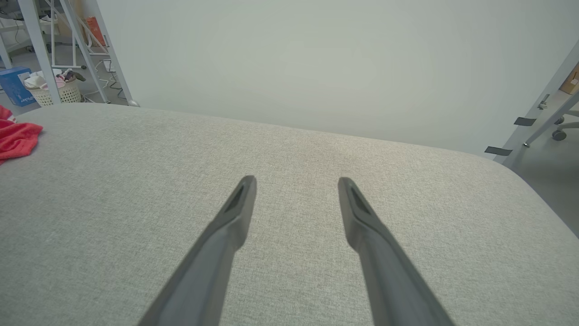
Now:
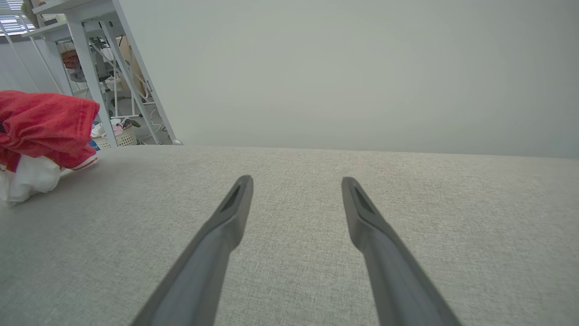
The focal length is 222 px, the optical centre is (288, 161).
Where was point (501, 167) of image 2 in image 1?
[399, 152]
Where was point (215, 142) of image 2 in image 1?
[176, 108]
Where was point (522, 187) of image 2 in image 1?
[406, 166]
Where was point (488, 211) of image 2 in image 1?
[378, 179]
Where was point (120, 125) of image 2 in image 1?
[61, 76]
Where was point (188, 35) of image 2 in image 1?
out of view
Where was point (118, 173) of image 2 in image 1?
[85, 130]
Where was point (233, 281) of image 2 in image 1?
[202, 213]
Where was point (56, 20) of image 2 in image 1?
out of view
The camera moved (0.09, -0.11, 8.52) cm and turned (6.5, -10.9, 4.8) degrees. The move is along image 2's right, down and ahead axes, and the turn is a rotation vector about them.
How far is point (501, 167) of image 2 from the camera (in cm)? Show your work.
Same point in image 1: (399, 152)
Lens distortion: too large to triangulate
Depth by eye ≈ 28.6 cm
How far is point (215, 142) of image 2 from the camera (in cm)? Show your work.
Same point in image 1: (176, 108)
Lens distortion: small
Without the rotation = (176, 108) rotated by (-6.5, 10.9, -4.8) degrees = (224, 144)
Parallax in x = 224 - 215 = 9 px, too small to triangulate
Depth by eye ≈ 75.1 cm
